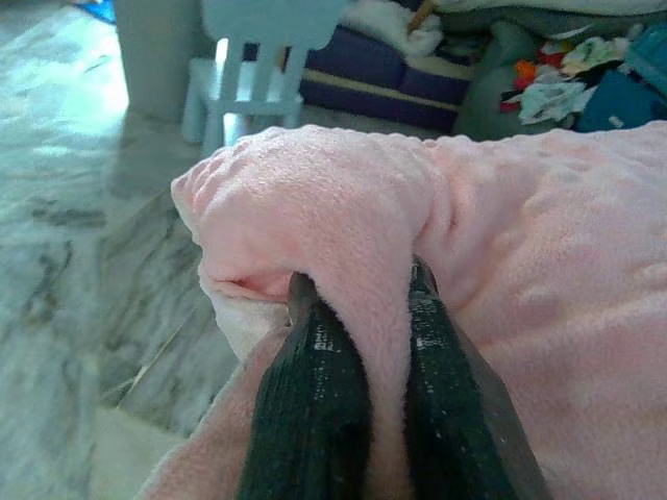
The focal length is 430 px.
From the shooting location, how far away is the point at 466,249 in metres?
0.11

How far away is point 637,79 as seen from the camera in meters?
1.06

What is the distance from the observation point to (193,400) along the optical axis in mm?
863

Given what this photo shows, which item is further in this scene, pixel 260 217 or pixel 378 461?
pixel 260 217

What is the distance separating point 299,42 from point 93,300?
32.47 inches

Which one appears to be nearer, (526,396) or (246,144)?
(526,396)

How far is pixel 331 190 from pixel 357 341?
0.101ft

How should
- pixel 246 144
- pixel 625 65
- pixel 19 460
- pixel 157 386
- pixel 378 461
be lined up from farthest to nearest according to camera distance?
pixel 625 65 → pixel 157 386 → pixel 19 460 → pixel 246 144 → pixel 378 461

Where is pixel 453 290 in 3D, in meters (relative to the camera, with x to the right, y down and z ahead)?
(0.028, 0.010, 0.103)

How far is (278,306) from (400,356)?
0.05 m

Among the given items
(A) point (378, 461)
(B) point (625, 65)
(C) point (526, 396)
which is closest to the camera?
(A) point (378, 461)

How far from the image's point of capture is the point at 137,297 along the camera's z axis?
3.255ft

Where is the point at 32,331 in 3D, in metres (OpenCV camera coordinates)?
(-0.635, 0.168, 0.879)

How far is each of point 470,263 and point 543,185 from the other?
4.1 centimetres

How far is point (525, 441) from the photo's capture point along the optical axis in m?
0.06

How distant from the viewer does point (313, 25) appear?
43.47 inches

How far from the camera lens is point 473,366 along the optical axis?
60mm

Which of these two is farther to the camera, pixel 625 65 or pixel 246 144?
pixel 625 65

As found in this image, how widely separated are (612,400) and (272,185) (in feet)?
0.25

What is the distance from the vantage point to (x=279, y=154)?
104mm

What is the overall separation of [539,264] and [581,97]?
4.570 ft

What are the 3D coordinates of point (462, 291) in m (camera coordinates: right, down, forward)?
(0.030, 0.010, 0.103)

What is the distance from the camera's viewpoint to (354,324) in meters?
0.06
